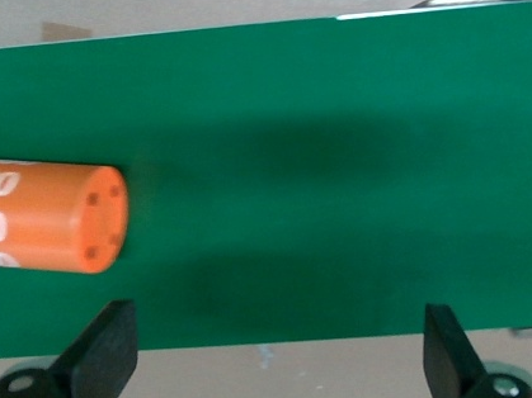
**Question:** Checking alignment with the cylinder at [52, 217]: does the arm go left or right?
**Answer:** left

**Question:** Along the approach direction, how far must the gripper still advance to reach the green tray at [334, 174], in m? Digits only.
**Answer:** 0.058

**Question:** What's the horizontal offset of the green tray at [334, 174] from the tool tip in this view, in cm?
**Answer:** 1.9 to the right

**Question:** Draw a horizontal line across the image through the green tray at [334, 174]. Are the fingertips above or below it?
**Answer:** below

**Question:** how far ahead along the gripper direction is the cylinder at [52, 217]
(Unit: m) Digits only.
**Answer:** 0.029

